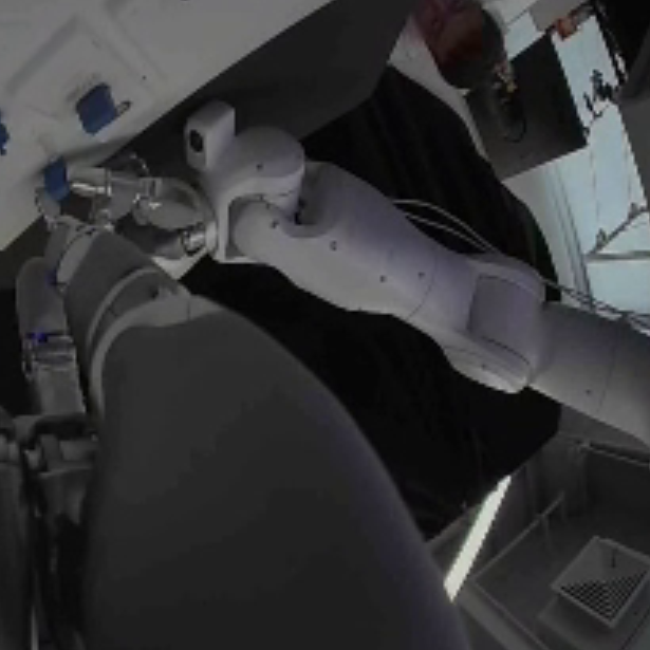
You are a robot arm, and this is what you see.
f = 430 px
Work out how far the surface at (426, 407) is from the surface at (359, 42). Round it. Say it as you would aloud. one hundred eight centimetres
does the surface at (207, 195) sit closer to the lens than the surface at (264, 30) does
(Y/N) N
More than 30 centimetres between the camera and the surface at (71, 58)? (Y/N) N
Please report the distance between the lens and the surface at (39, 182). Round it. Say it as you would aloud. twenty-nine centimetres
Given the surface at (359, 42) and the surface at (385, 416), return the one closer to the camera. the surface at (359, 42)
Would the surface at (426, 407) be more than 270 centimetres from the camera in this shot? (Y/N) N
